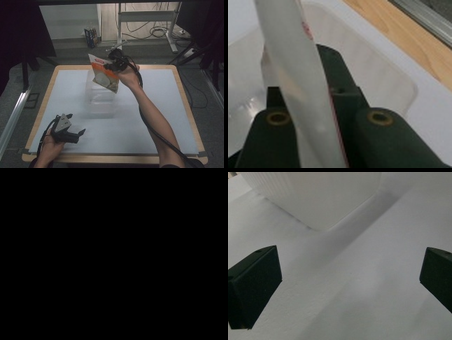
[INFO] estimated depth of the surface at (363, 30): 37.0 centimetres
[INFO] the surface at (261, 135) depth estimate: 6.6 centimetres
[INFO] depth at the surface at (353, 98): 8.2 centimetres
